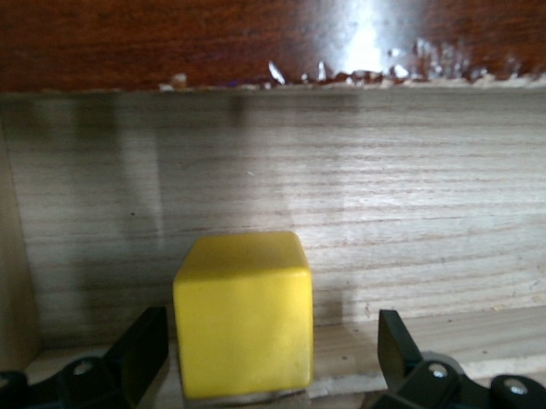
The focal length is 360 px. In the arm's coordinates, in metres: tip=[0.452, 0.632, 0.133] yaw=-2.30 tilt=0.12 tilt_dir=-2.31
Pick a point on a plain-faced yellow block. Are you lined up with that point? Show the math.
Plain-faced yellow block: pixel (243, 285)
Spot straight below the gripper: (276, 318)
Offset right in the picture ~ -0.013 m
Offset up in the picture ~ 0.028 m
Picture right, in the arm's axes = (cos(yaw), sin(yaw)) = (cos(-2.30), sin(-2.30)) = (-0.666, -0.746)
Picture up, in the arm's axes = (-sin(yaw), cos(yaw)) = (0.746, -0.666)
Move = offset right * picture right + offset up * picture up = -0.013 * (-0.666, -0.746) + 0.028 * (0.746, -0.666) = (0.030, -0.009) m
Goal = tip + move = (0.452, 0.632) + (0.030, -0.009) = (0.482, 0.623) m
Length of the move = sqrt(0.030**2 + (-0.009)**2) = 0.031 m
Lined up (within 0.02 m)? 0.031 >= 0.02, so no
